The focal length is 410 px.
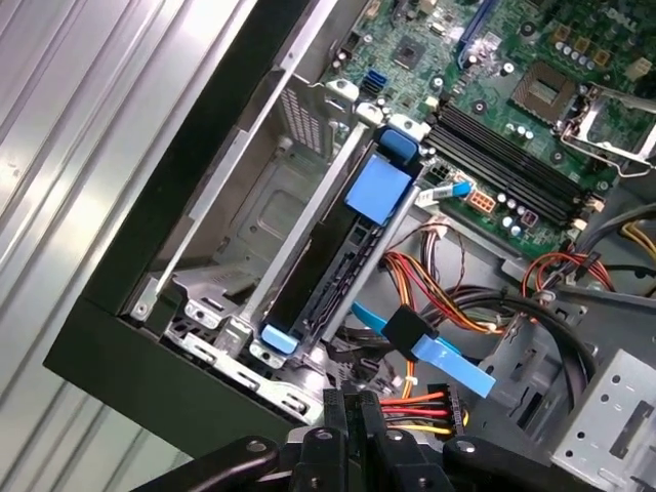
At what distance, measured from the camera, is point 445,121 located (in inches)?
12.48

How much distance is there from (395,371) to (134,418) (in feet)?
0.722

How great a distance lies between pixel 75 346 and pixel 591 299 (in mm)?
301

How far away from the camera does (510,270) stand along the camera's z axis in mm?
329

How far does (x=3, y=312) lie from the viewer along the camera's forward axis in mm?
345

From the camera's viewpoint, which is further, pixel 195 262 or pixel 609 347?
pixel 195 262

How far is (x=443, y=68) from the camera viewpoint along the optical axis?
1.058ft

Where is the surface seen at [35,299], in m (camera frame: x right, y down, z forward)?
(-0.252, 0.042, 0.345)

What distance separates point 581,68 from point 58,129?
1.431 feet

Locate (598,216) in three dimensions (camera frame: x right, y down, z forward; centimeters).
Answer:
(22.1, -2.8, 32.9)

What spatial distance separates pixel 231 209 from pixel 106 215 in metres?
0.123

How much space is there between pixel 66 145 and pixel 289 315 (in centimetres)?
28.3

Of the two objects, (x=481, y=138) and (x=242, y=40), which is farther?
(x=481, y=138)

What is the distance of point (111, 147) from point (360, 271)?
0.879ft

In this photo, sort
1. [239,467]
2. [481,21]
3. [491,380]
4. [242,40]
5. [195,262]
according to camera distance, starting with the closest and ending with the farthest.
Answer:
[239,467], [491,380], [242,40], [195,262], [481,21]

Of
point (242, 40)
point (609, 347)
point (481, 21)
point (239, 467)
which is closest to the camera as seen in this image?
point (239, 467)

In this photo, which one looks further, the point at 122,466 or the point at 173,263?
the point at 122,466

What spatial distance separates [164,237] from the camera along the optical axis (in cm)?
17.1

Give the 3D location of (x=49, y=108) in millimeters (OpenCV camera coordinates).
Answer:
(-238, -122, 342)

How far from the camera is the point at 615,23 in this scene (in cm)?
32.1

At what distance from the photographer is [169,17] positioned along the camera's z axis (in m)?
0.341

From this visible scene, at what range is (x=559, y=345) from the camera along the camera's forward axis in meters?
0.253

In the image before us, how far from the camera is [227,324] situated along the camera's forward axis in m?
0.192
